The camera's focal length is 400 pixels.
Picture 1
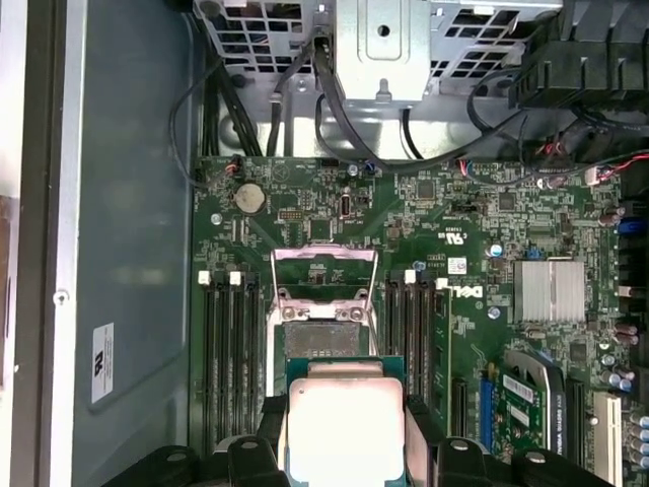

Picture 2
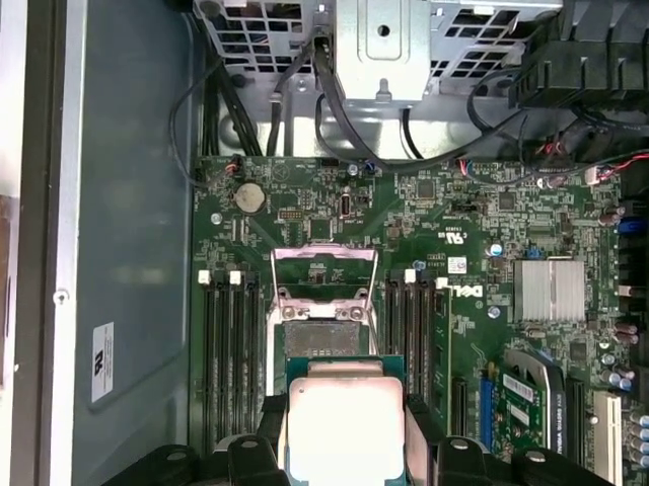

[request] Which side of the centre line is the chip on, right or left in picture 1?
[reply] right
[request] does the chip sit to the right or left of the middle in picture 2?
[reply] right
